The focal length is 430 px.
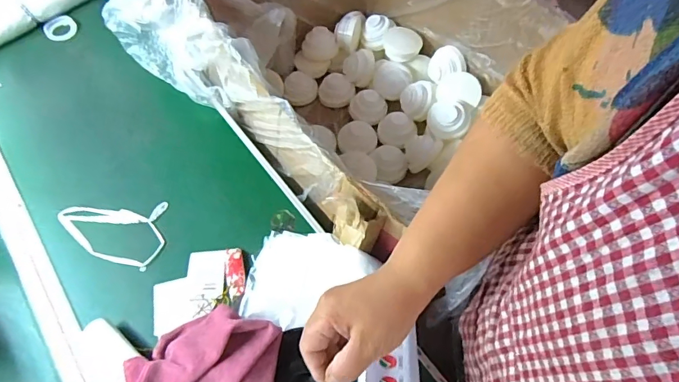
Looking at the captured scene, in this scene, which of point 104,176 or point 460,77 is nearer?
point 104,176

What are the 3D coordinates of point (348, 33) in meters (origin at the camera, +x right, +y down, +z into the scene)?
(0.021, -0.370, 1.021)

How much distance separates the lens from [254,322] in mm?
510

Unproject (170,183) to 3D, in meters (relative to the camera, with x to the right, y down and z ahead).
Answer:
(-0.266, -0.011, 0.677)

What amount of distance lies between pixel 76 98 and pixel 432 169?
694mm

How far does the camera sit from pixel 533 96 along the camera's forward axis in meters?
0.337

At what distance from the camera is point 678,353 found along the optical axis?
0.191 m

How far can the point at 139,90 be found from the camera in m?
0.808

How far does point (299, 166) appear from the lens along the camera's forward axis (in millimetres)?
651

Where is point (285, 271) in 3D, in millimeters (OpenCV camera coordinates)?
(-74, 108, 585)

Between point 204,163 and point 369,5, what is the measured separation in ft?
1.936

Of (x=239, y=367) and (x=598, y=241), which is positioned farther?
(x=239, y=367)

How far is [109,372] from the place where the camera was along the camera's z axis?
52.2 centimetres

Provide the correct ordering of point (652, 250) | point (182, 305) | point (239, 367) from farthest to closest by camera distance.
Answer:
point (182, 305) > point (239, 367) > point (652, 250)

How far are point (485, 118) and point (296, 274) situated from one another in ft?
1.082

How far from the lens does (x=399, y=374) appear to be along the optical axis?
48.7 cm

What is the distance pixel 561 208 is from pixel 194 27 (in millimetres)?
699

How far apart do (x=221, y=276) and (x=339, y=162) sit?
0.732 ft

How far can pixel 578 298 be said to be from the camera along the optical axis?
235mm

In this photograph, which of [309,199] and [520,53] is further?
[520,53]

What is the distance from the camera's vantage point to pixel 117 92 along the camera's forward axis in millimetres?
805

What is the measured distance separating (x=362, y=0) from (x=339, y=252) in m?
0.694

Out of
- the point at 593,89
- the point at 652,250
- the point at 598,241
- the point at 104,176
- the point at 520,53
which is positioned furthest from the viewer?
the point at 520,53
